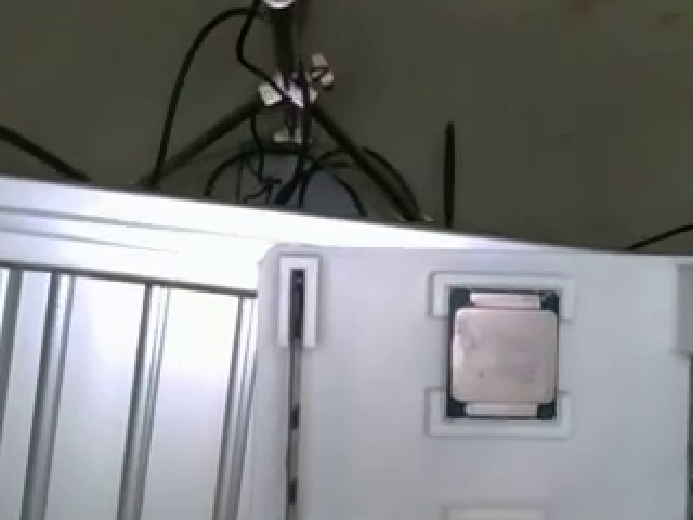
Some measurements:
Query: which is deeper the point at (336, 224) or the point at (1, 144)
Result: The point at (1, 144)
Query: which is deeper the point at (141, 66) or the point at (438, 308)
Result: The point at (141, 66)
Query: which is deeper the point at (458, 211) or the point at (18, 369)
Result: The point at (458, 211)
Query: Between the point at (438, 308) and the point at (1, 144), what's the distance? Round it.
Result: 102 cm
Query: What's the depth to the point at (522, 161)? Round it.
Result: 123 cm
Query: Based on this photo, what's the distance between the point at (336, 224) and the point at (141, 66)? Round it.
Result: 93 cm
